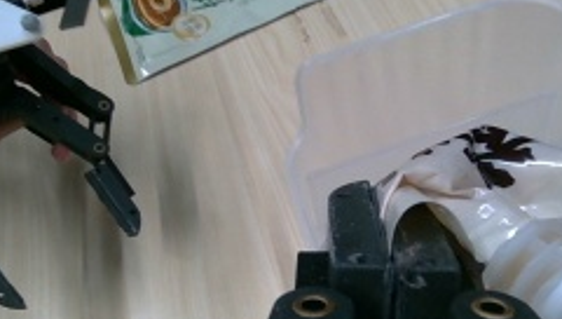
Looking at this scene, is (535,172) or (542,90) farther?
(542,90)

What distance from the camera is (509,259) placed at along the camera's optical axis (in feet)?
0.280

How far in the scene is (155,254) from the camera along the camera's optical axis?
11.86 inches

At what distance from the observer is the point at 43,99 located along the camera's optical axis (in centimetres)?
25.6

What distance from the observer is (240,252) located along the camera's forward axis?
0.948ft

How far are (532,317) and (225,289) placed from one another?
227mm

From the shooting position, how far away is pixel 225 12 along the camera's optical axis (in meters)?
0.422

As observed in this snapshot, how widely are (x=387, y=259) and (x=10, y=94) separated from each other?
222 mm

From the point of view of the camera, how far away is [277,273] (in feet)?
0.903

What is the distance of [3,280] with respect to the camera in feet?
0.767

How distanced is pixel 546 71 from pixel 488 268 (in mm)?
186

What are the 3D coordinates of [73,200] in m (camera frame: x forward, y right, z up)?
(0.341, -0.134, -0.027)

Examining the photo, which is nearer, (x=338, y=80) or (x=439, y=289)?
(x=439, y=289)

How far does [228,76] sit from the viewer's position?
0.383 meters

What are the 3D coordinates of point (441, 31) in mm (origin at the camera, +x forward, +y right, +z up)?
(238, 76, 60)

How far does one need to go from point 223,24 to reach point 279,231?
0.197m

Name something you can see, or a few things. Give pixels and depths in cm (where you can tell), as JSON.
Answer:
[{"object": "clear plastic container", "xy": [481, 45]}, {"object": "soft pouch", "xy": [511, 170], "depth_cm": 9.7}]

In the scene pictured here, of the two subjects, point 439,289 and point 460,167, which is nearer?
point 439,289
